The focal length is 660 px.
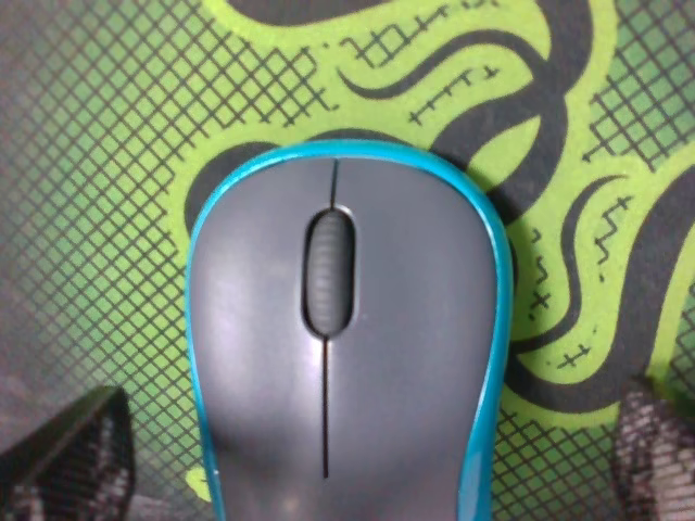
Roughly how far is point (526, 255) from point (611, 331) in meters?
0.02

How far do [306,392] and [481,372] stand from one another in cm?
2.8

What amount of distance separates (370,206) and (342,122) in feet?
0.07

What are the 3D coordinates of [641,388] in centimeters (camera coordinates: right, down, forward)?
(5.1, 2.2, 11.8)

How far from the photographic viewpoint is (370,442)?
0.352 ft

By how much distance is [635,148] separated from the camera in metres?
0.11

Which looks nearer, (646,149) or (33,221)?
(646,149)

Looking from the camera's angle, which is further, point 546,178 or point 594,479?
point 594,479

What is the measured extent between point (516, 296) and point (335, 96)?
0.05 meters

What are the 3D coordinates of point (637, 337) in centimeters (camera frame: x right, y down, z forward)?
(5.4, 1.4, 12.4)

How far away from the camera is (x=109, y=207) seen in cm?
13.4

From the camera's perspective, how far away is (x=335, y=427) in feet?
0.35

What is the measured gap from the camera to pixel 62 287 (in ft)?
0.47

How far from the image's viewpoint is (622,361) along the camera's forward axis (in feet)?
0.42

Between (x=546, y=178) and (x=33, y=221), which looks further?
(x=33, y=221)

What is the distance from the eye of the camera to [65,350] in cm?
14.8

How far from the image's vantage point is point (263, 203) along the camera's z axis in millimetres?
109

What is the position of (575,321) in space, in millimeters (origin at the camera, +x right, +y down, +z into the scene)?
(42, 11, 125)

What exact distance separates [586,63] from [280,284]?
62 millimetres

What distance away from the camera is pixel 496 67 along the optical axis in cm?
11.2

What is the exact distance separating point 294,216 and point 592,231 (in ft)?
0.18
